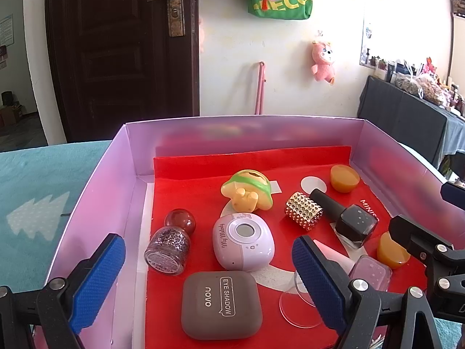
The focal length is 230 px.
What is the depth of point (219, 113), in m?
1.20
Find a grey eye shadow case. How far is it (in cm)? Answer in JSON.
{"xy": [220, 306], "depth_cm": 11.3}
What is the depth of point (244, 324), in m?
0.10
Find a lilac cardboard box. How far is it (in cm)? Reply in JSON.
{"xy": [110, 204], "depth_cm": 16.6}
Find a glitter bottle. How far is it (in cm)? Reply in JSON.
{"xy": [167, 251], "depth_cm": 14.3}
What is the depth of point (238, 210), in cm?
18.8
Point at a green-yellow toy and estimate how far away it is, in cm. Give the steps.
Pixel: (248, 190)
Edge pixels: (223, 195), (270, 187)
Size in the image = √((270 − 223)² + (195 − 187)²) = 48 px
Actual size ≈ 4.2 cm
Distance = focal length × actual size ÷ size in the image = 230 × 4.2 ÷ 48 = 20.1 cm
